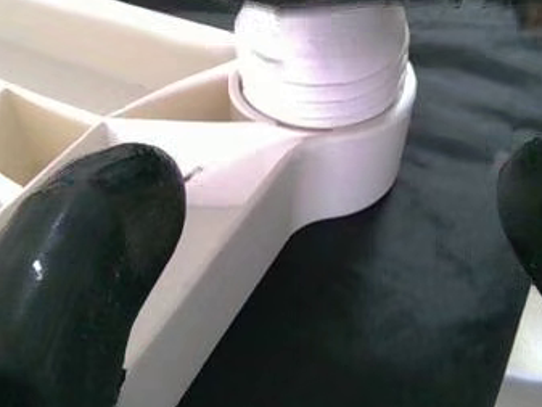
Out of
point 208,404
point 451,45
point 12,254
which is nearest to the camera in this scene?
point 12,254

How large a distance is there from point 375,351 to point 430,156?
3.09 inches

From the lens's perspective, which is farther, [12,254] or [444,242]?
[444,242]

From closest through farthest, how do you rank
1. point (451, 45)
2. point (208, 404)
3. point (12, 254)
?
point (12, 254), point (208, 404), point (451, 45)

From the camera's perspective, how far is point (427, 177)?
0.221 metres

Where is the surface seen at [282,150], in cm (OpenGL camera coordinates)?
(0.3, 1.4, -17.1)

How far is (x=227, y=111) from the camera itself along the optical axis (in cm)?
19.0

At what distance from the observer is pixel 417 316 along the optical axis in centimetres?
18.6

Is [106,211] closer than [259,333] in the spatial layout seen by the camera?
Yes

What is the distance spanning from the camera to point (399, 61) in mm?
176

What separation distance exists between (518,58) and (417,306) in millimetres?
131

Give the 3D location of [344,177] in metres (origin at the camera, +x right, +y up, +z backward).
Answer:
(0.022, 0.008, -0.191)

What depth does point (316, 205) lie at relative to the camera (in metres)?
0.200

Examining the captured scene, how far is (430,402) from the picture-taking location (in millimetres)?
169

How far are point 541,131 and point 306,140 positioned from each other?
108 mm

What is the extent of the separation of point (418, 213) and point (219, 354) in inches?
3.07

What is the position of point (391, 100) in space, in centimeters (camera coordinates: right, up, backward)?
(3.4, 2.9, -18.2)

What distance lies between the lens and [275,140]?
0.557ft

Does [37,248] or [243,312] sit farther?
[243,312]

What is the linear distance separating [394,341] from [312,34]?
0.279ft

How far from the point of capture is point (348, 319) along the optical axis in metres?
0.186

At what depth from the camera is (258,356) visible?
0.585 ft
